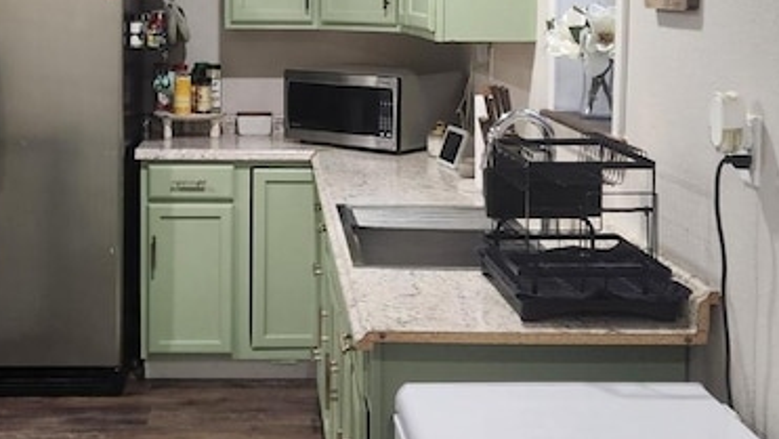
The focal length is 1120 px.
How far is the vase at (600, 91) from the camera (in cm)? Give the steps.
Endpoints: (599, 52), (597, 119)
Real size ≈ 18.0 cm
Size in the image = √((599 − 597)² + (119 − 52)²) = 67 px
Distance from the camera = focal length × real size / size in the image = 1120 × 18.0 / 67 = 300.9 cm
